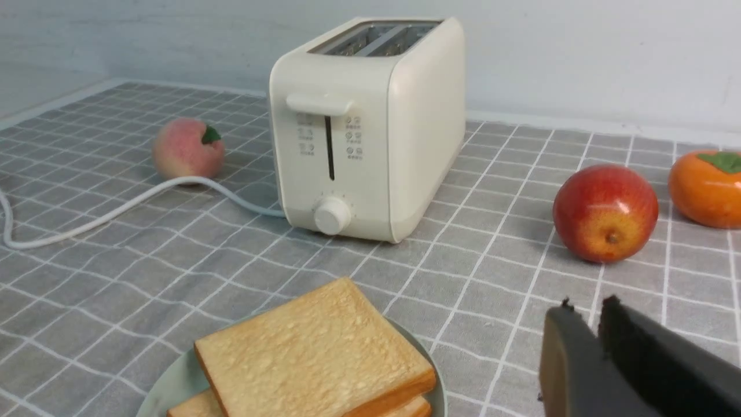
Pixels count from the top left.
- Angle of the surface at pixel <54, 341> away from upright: 90°
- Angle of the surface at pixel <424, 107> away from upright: 1°
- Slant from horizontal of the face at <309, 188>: 88°
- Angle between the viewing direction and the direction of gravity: 61°
